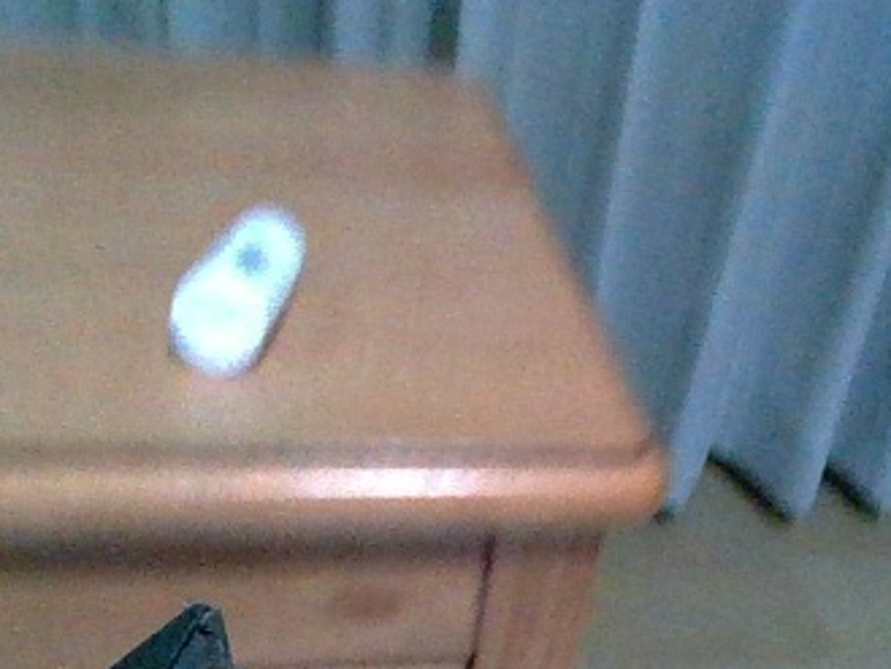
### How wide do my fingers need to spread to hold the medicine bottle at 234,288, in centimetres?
3.0 centimetres

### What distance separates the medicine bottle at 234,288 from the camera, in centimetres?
33.2 centimetres

